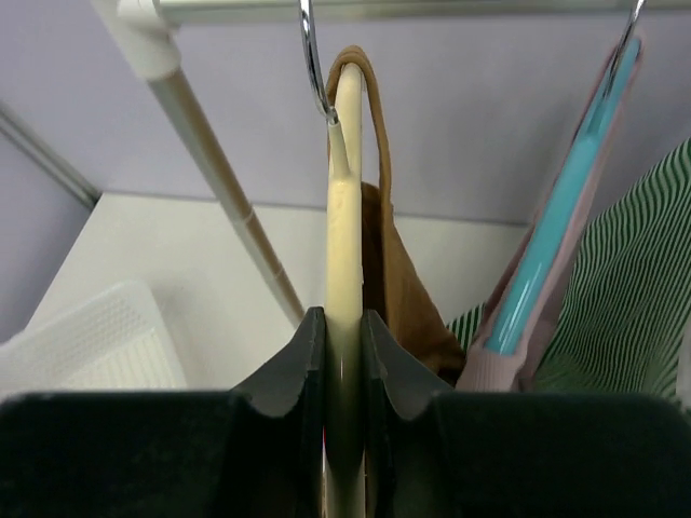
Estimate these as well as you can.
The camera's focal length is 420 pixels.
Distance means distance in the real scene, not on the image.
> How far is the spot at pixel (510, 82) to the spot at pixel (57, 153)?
About 77.4 centimetres.
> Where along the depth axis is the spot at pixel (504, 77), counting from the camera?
About 46.5 centimetres.
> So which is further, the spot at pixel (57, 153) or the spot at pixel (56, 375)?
The spot at pixel (57, 153).
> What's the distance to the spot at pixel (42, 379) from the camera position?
About 64.5 centimetres.
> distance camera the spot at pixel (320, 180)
About 69.5 centimetres.
